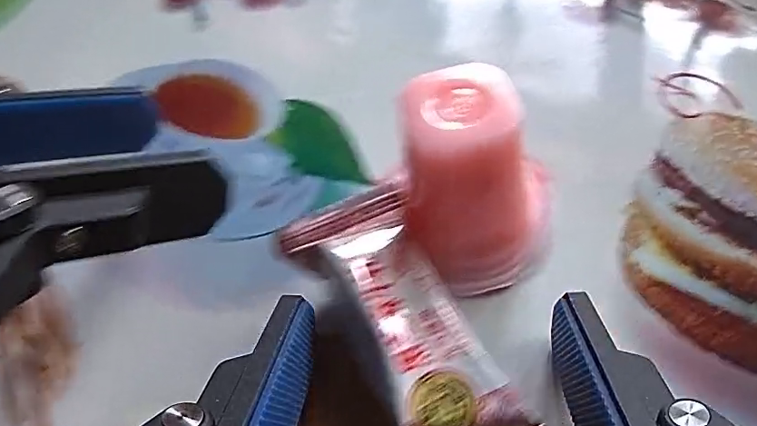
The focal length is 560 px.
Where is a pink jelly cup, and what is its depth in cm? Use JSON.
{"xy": [478, 197], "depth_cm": 11.9}
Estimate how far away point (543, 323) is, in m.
0.128
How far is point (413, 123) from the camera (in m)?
0.116
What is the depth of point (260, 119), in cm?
17.5
